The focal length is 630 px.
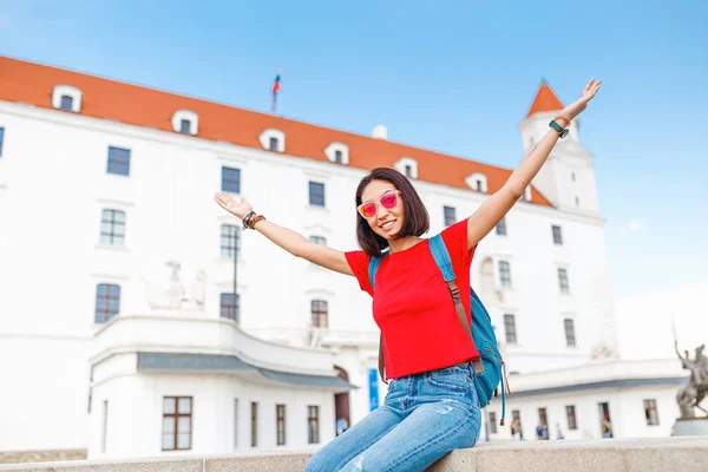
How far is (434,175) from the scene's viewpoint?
139 ft

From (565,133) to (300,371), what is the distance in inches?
948

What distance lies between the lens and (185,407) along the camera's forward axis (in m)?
19.1

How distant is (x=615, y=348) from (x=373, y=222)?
44175mm

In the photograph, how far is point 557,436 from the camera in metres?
33.7

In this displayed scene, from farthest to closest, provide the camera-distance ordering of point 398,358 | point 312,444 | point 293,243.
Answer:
1. point 312,444
2. point 293,243
3. point 398,358

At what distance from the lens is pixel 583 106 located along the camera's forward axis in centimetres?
334

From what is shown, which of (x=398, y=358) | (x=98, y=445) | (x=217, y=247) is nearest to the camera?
(x=398, y=358)

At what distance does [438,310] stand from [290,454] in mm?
1487

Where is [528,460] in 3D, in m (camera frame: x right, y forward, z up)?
(0.77, 2.80, -0.99)

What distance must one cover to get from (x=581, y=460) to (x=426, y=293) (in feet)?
3.45

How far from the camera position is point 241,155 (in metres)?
33.5

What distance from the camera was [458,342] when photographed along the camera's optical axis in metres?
3.13

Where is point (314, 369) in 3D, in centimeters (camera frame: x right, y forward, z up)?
(-170, 2730, -577)

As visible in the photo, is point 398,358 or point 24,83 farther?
point 24,83

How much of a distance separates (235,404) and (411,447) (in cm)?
1890

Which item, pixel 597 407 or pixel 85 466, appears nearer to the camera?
pixel 85 466

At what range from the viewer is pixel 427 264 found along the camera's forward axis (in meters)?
3.32

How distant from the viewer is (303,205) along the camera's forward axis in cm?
3472

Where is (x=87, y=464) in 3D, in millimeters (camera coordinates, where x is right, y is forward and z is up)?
(-1471, 3506, -1263)

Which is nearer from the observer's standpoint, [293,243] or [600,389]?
[293,243]

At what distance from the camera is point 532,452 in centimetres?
280

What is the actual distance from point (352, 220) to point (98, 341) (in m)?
17.9
